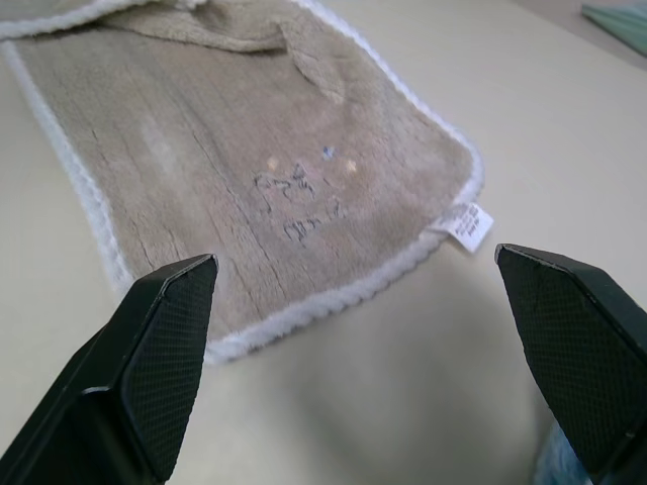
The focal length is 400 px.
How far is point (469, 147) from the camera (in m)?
0.23
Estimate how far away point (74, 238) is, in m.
0.16
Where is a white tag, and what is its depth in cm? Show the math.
Pixel: (468, 224)
Edges: (448, 212), (485, 236)
Size in pixels = √((485 - 448)² + (236 - 212)²) = 44 px
True size ≈ 2.0 cm
Distance = focal length · true size / size in pixels = 400 · 2.0 / 44 = 18.2 cm
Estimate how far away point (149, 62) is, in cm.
24.2
